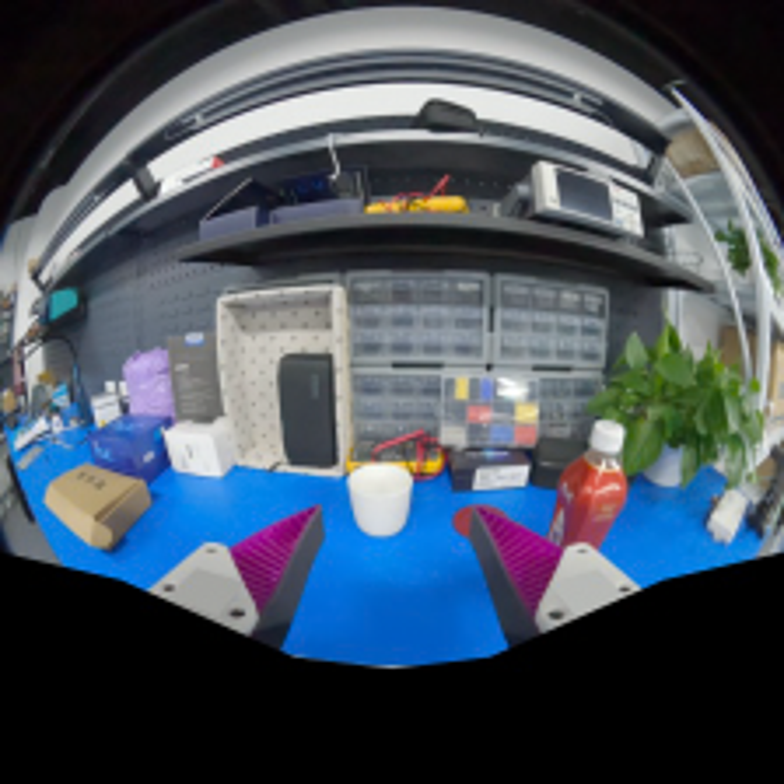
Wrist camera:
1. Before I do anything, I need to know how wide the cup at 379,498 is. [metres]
0.078 m
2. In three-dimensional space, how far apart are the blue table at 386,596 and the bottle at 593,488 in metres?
0.253 m
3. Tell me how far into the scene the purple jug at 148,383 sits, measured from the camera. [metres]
0.565 m
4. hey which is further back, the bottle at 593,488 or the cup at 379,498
the cup
